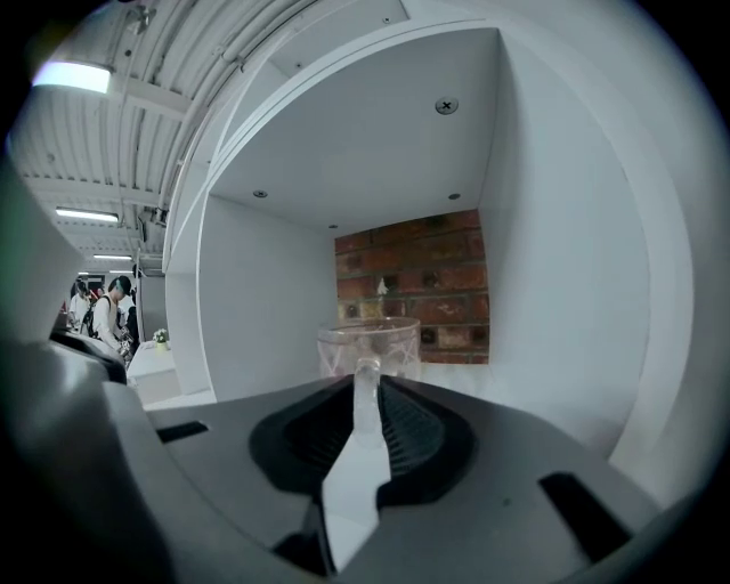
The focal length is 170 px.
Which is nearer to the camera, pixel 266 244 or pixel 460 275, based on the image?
pixel 266 244

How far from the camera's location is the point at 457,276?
0.309m

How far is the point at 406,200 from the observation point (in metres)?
0.203

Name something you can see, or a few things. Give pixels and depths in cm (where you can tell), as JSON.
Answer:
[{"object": "cup", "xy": [368, 345]}, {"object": "brick wall", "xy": [414, 282], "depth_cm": 34.7}]

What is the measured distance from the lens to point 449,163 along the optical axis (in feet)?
0.429

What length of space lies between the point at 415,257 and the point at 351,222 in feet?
0.503

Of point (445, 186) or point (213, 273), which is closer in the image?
point (213, 273)

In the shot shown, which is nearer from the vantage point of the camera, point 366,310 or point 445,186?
point 445,186

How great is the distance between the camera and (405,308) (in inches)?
14.08

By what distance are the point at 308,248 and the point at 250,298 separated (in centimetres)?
12.7

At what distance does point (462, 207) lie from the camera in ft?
0.705

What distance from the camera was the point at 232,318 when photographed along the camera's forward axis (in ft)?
0.513

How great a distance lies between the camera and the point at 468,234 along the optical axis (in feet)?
0.973

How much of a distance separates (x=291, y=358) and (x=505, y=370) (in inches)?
10.47

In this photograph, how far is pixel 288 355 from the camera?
219 mm

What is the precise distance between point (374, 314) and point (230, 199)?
33.3cm

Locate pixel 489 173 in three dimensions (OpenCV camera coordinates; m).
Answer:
(0.118, -0.113, 0.126)

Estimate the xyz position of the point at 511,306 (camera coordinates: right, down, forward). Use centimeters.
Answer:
(13.3, 1.4, 13.2)
